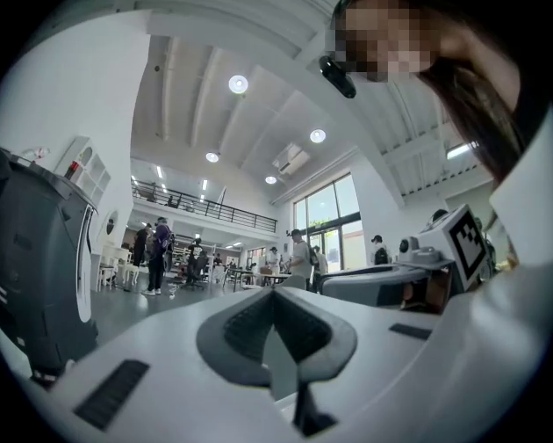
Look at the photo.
(1) From where this photo was taken, how far away is pixel (293, 196)?
[1] 9.49 m
[2] 6.72 m
Solution: 2
(2) How far away from the viewer does pixel (176, 216) sit?
[1] 4.47 m
[2] 1.74 m
[3] 2.79 m
[4] 1.09 m
Solution: 1
(3) Tell me the distance between the camera and pixel (269, 192).
[1] 7.71 m
[2] 11.65 m
Solution: 1
